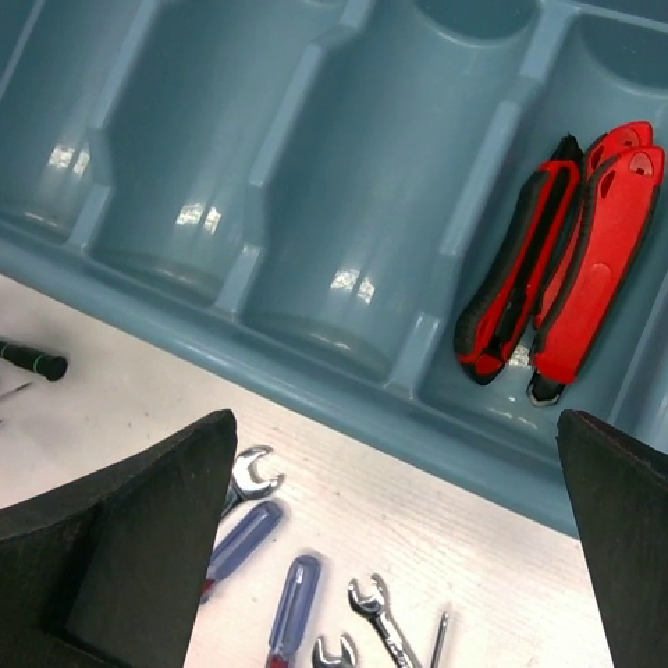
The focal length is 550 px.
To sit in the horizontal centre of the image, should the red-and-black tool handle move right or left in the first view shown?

Left

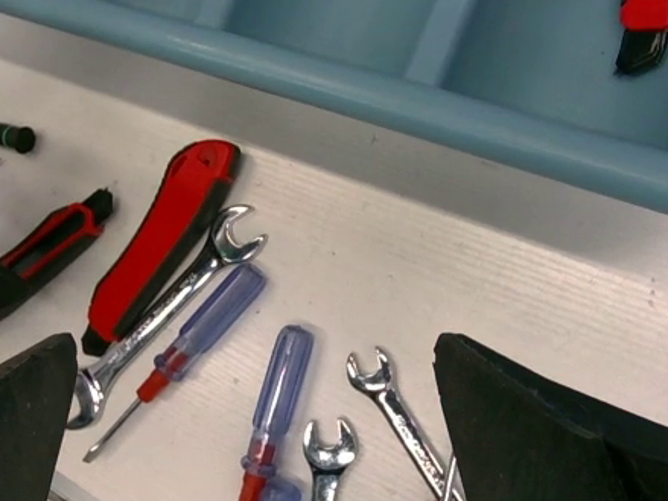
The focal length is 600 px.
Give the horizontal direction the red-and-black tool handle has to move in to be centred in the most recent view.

Right

